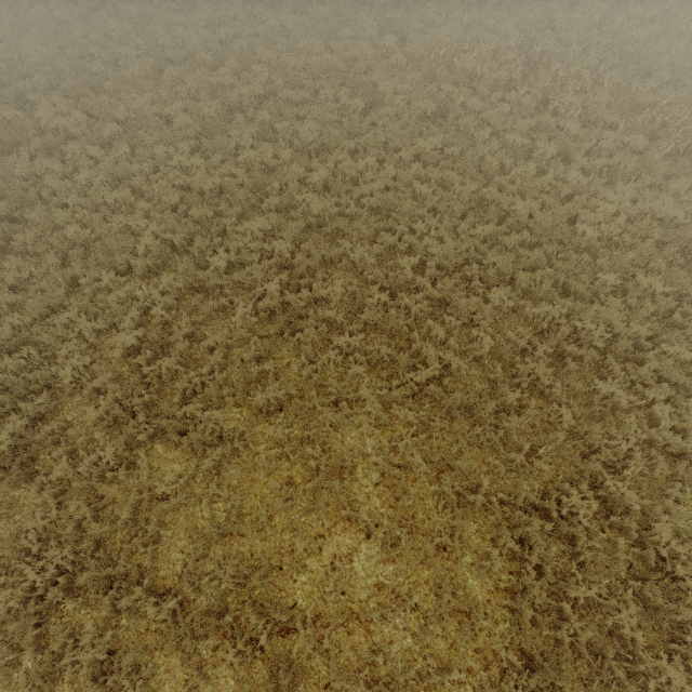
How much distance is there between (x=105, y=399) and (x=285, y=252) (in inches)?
196

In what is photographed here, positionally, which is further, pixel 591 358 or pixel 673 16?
pixel 673 16

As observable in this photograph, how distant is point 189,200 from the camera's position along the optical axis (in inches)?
358

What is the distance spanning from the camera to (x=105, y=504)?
18.6 ft

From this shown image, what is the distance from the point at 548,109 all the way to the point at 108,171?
13.7m

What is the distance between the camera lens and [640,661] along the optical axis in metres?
4.48

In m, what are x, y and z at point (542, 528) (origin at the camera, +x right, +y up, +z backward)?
(2.97, -2.76, -5.24)

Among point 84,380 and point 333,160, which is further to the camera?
point 333,160

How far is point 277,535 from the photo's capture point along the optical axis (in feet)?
17.8

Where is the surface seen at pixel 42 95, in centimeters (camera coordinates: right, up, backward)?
(-1074, 886, -1225)

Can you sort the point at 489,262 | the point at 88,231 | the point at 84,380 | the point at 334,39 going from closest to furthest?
the point at 84,380, the point at 489,262, the point at 88,231, the point at 334,39

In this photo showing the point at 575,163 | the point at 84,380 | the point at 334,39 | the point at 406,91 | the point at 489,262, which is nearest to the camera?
the point at 84,380

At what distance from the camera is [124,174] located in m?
9.72

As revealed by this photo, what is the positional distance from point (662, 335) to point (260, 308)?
8.22 metres

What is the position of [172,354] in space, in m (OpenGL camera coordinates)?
(-3.25, -0.15, -6.48)

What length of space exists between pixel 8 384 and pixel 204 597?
5231mm

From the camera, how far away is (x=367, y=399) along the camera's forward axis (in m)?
6.30

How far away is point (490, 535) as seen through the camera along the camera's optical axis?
5.38 metres

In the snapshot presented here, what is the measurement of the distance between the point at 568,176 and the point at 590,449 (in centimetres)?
716

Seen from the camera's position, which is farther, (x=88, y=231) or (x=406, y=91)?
(x=406, y=91)

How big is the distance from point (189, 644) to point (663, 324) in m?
10.0

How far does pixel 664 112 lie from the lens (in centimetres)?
1041

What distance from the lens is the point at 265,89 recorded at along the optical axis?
12250 millimetres
